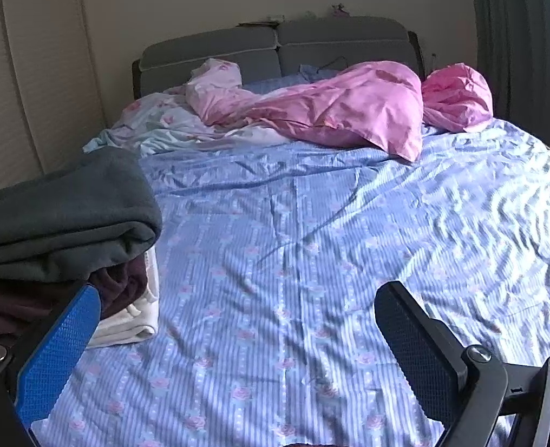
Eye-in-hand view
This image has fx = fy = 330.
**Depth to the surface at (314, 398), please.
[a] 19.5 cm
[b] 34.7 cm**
[b] 34.7 cm

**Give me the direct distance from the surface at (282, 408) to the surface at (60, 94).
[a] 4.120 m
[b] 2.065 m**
[b] 2.065 m

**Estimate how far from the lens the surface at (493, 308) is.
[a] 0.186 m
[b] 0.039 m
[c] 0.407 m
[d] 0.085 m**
[c] 0.407 m

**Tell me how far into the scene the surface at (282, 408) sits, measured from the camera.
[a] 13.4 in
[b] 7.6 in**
[a] 13.4 in

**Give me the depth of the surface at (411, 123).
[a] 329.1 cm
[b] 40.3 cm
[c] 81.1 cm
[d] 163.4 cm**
[c] 81.1 cm

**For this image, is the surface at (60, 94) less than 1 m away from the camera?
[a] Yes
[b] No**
[b] No

